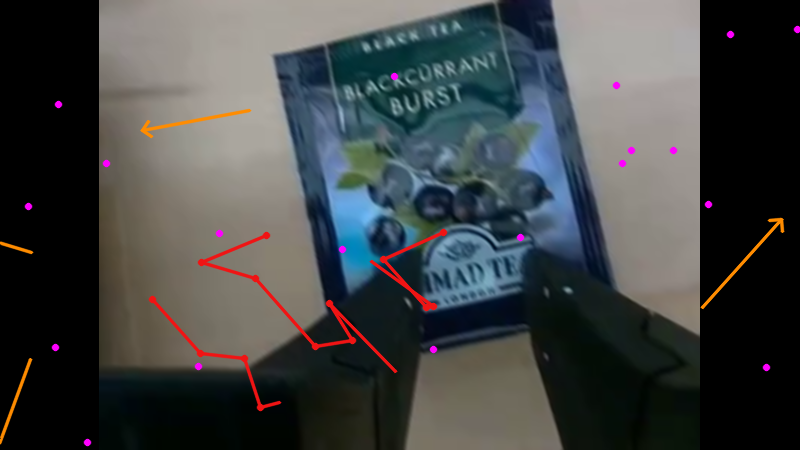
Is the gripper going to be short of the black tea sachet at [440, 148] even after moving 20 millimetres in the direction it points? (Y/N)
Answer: N
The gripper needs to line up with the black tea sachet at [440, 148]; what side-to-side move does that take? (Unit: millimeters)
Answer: left 4 millimetres
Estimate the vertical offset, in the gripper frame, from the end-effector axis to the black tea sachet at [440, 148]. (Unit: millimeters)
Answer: up 25 millimetres
